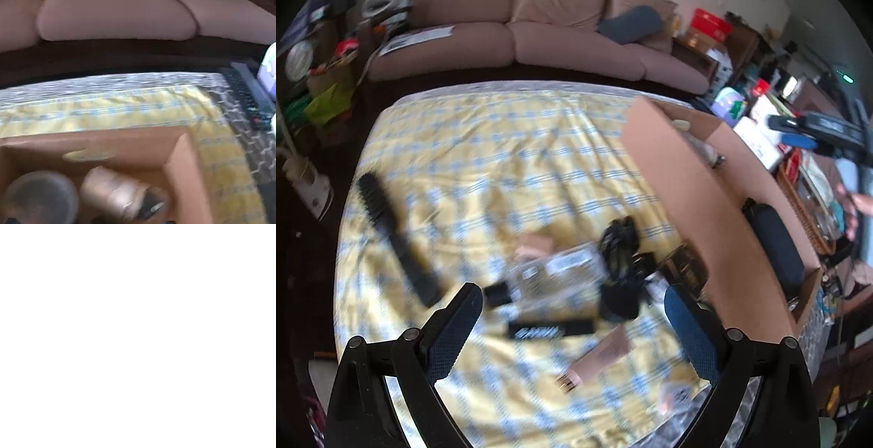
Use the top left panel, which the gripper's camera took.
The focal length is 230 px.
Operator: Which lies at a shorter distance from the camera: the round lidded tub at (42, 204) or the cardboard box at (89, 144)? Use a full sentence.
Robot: In this photo, of the round lidded tub at (42, 204) and the cardboard box at (89, 144), the one closer to the camera is the round lidded tub.
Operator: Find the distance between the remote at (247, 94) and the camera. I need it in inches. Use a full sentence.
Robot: The z-distance from the camera to the remote at (247, 94) is 17.8 inches.
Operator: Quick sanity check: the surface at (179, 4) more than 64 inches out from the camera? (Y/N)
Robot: N
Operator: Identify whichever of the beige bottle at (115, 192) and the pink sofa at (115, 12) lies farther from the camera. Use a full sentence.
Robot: Between the pink sofa at (115, 12) and the beige bottle at (115, 192), the one that lies farther from the camera is the pink sofa.
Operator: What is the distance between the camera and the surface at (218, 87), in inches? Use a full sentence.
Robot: The surface at (218, 87) has a depth from the camera of 19.5 inches.
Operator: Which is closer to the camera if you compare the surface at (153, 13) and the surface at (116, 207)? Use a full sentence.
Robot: Out of the surface at (153, 13) and the surface at (116, 207), closest to the camera is the surface at (116, 207).
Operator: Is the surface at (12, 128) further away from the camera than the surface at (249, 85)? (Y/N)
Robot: N
